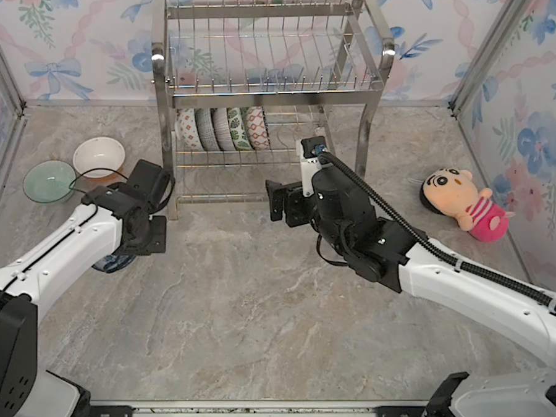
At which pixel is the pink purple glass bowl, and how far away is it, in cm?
(223, 134), 102.3 cm
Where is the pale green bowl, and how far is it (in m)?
(47, 179), 1.028 m
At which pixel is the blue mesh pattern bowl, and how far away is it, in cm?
(257, 128), 102.4 cm
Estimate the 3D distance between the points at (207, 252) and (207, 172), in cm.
19.1
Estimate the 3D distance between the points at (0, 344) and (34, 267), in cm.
8.5
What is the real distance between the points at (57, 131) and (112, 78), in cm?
19.7
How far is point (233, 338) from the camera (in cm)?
85.3
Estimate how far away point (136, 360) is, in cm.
82.7
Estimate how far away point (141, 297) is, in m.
0.90
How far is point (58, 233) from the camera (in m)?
0.55
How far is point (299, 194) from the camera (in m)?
0.73
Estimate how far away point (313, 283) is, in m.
0.92
